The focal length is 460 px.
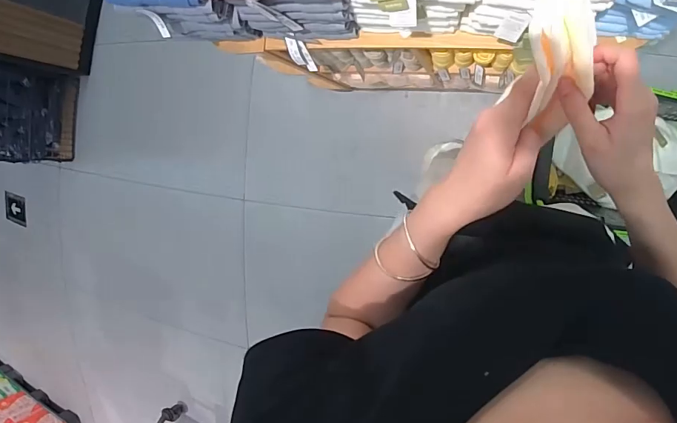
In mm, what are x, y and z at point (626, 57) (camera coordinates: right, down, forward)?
(199, -104, 259)

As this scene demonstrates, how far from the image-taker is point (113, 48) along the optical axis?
6.019 ft

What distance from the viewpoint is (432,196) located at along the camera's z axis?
364 millimetres

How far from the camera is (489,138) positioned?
30.7 centimetres

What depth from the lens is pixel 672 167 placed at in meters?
0.992

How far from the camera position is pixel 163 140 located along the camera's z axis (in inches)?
76.10

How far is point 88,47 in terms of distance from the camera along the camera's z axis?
1.928 meters

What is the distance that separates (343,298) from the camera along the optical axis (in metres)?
0.445

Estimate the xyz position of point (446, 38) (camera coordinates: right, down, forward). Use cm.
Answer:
(19.4, -31.8, 77.9)

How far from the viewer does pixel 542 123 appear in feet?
1.083

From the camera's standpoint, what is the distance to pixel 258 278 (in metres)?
1.757
